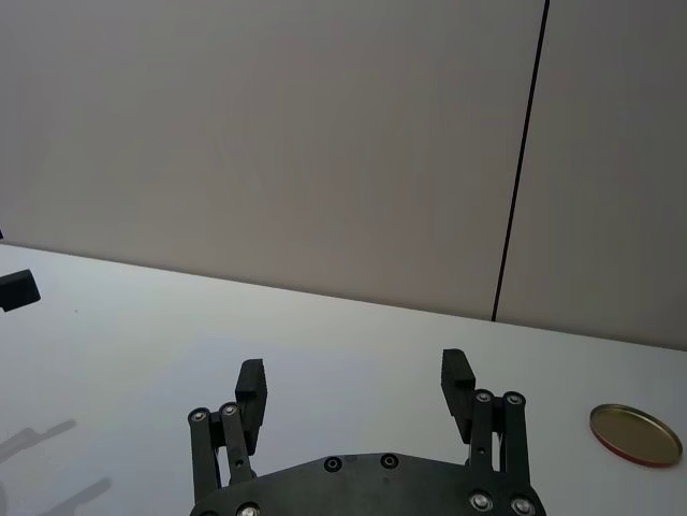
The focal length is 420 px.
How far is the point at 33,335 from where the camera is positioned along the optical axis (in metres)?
0.480

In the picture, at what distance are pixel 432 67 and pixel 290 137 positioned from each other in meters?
0.183

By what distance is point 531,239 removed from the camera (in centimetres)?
49.7

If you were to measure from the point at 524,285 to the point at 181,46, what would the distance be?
0.510 meters

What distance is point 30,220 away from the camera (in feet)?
2.239

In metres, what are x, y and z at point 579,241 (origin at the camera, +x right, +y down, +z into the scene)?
(0.274, -0.020, 0.484)

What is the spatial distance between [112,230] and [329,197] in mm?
356

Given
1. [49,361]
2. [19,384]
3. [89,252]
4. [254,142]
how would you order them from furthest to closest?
[89,252] → [254,142] → [49,361] → [19,384]

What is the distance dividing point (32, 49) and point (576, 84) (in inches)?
26.48

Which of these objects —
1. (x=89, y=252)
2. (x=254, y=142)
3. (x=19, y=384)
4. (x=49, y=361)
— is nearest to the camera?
(x=19, y=384)

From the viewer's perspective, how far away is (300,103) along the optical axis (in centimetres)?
50.1

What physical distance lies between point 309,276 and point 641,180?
0.406 metres

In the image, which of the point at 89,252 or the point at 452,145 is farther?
the point at 89,252

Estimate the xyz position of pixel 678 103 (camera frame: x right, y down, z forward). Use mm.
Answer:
(329, -151, 408)

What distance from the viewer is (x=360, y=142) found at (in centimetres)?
50.2

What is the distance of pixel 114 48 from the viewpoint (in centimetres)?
53.1

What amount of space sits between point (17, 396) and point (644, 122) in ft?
2.172

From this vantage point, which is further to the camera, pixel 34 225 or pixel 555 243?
pixel 34 225

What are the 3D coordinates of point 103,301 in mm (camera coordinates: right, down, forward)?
(-314, 57, 556)

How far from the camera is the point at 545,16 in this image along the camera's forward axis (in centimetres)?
41.1

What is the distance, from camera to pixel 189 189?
58.6 cm

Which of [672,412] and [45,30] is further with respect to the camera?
[45,30]

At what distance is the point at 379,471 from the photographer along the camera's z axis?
9.8 centimetres
